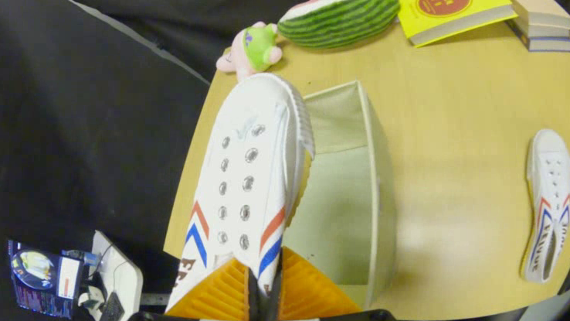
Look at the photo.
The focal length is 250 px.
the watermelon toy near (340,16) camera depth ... 41 centimeters
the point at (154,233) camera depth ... 113 centimeters
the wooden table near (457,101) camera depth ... 34 centimeters
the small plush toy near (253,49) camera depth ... 54 centimeters
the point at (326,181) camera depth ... 44 centimeters
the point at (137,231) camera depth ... 106 centimeters
